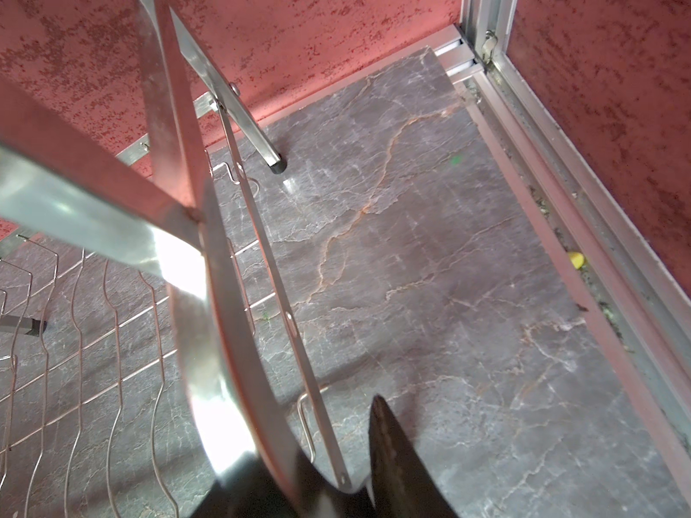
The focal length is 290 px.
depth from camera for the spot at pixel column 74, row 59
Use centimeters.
Its depth is about 22.0 cm.
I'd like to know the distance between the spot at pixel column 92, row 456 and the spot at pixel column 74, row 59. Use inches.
About 12.2 in apart.
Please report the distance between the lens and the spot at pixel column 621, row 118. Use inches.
Roughly 8.2 in.
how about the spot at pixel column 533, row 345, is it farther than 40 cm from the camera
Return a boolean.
false
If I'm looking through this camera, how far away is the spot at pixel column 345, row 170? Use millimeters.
Maybe 249 mm.
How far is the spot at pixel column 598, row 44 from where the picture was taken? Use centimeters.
About 20.4 cm from the camera.
